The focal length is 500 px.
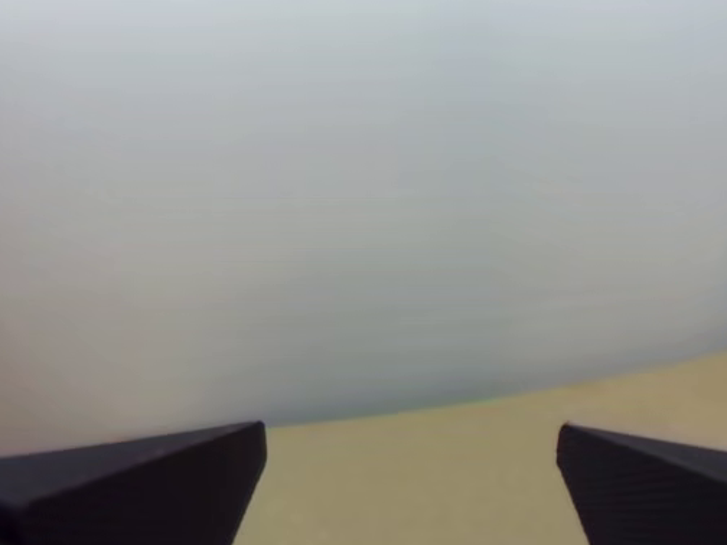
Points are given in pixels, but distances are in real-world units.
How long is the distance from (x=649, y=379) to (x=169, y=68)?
696 mm

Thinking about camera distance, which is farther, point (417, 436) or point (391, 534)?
point (417, 436)

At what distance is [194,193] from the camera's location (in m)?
0.545

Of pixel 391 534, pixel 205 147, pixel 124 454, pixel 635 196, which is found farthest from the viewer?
pixel 635 196

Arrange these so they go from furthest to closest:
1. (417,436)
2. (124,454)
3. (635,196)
(635,196)
(417,436)
(124,454)

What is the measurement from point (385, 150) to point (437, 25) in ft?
0.582

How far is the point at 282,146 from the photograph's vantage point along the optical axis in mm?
554

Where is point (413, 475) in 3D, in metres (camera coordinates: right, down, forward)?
(0.040, 0.169, 0.390)

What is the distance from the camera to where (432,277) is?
23.39 inches

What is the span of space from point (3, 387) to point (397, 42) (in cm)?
66.7

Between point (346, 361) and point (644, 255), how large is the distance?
0.447 metres

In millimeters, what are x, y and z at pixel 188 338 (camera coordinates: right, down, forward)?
(-206, 74, 556)

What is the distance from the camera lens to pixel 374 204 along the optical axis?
1.890 ft

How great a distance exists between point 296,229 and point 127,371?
267 millimetres

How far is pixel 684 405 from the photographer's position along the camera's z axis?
1.476ft

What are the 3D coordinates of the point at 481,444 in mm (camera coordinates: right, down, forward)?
(107, 159, 432)

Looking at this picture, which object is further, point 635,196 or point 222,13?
point 635,196

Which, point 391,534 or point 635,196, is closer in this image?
point 391,534

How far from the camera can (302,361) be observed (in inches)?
22.71

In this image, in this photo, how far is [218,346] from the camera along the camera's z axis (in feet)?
1.843

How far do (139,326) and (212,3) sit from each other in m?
0.391

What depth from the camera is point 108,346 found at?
543mm

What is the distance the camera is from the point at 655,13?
0.595 meters
